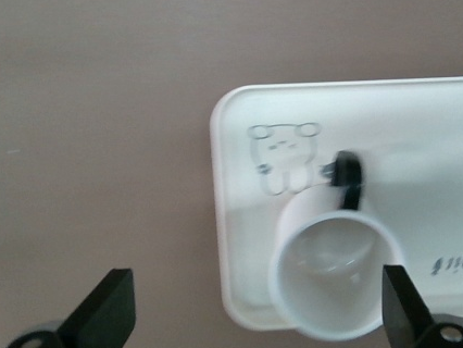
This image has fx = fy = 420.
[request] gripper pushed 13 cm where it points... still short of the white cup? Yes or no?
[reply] yes
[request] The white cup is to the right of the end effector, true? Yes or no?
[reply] yes
